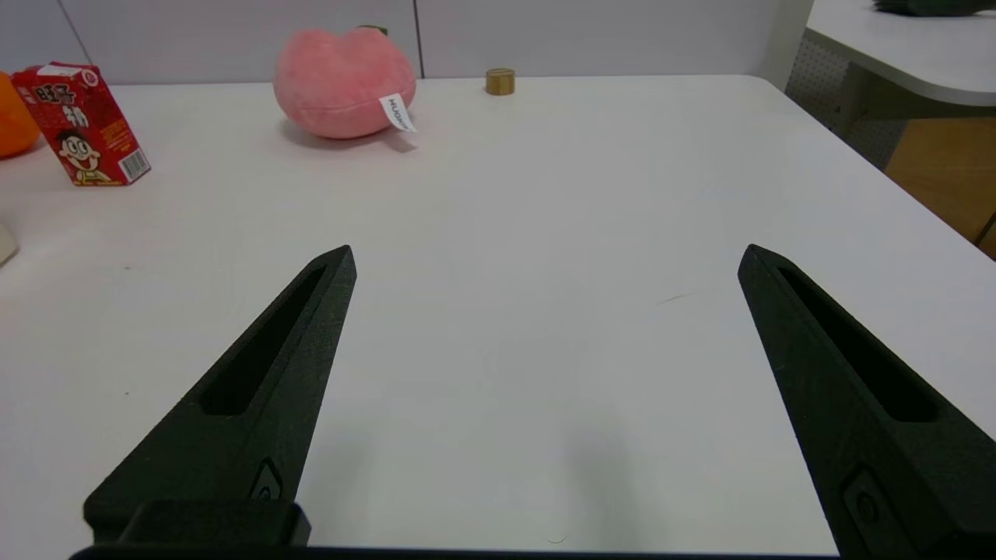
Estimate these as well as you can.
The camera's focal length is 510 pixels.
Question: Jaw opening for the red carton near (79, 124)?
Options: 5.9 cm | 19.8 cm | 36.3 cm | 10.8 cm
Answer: 5.9 cm

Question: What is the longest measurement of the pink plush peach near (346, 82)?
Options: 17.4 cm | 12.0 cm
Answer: 12.0 cm

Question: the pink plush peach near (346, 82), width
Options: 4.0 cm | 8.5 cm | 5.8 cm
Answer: 8.5 cm

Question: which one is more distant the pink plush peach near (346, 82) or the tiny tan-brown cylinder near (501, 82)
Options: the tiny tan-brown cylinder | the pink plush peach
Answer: the tiny tan-brown cylinder

